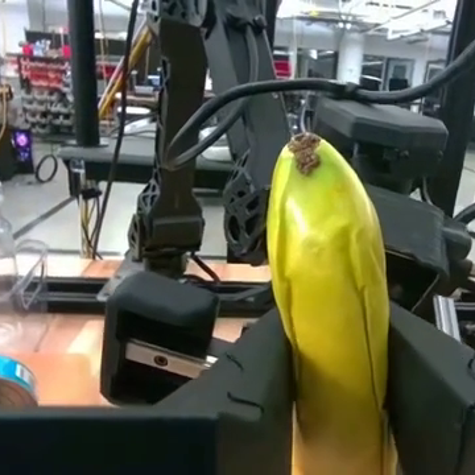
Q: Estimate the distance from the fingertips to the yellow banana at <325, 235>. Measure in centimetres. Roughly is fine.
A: 4 centimetres
